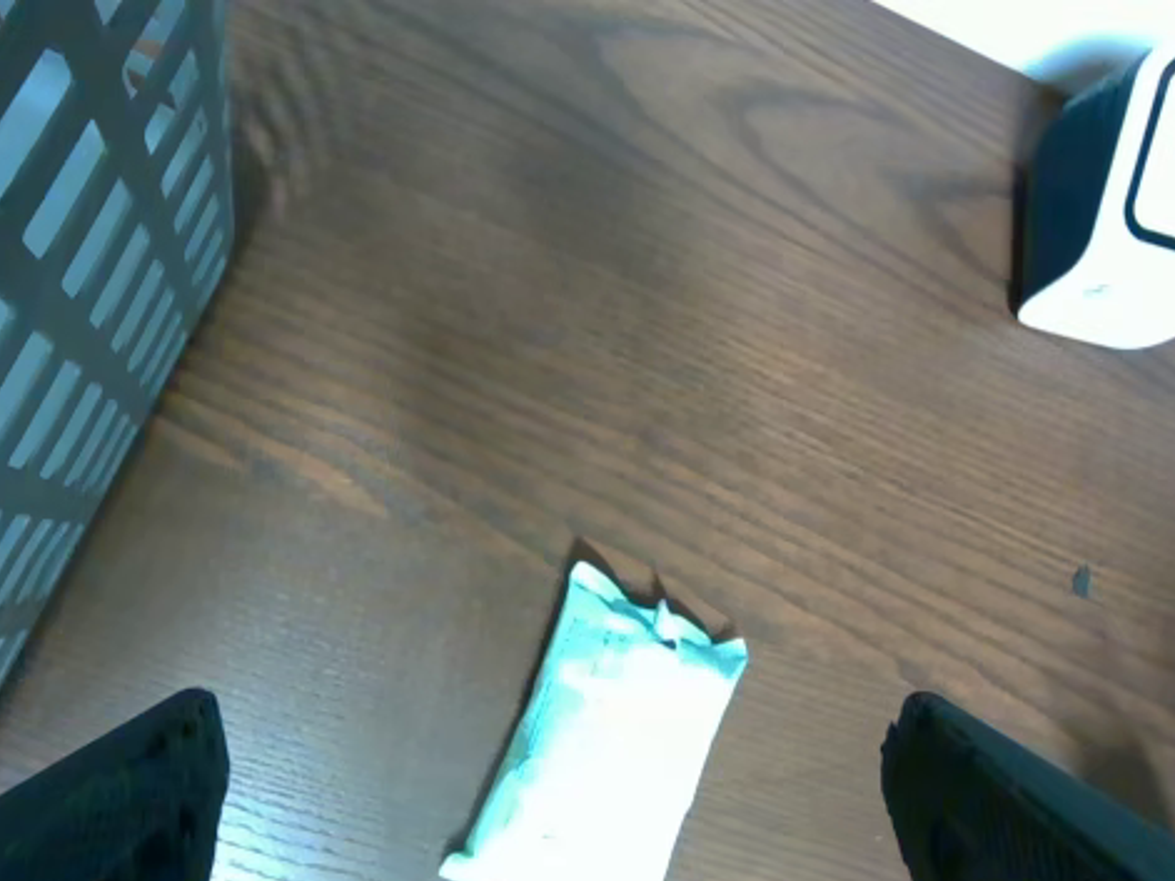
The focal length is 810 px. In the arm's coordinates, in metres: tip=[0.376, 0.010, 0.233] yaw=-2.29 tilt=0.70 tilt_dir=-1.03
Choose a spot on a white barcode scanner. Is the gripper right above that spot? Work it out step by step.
White barcode scanner: pixel (1146, 210)
Going straight down, the gripper lands at: (395, 655)
Gap right in the image ≈ 0.326 m
Gap up in the image ≈ 0.202 m
Image right, in the arm's axes = (cos(yaw), sin(yaw)) = (cos(-2.29), sin(-2.29)) = (-0.659, -0.752)
Image up, in the arm's axes = (-sin(yaw), cos(yaw)) = (0.752, -0.659)
Move = gap right × image right + gap up × image up = 0.326 × (-0.659, -0.752) + 0.202 × (0.752, -0.659) = (-0.063, -0.378) m
Target = tip + move = (0.376, 0.010) + (-0.063, -0.378) = (0.313, -0.368) m
Length of the move = √((-0.063)² + (-0.378)²) = 0.383 m
Lined up (within 0.02 m)? 0.383 ≥ 0.02, so no
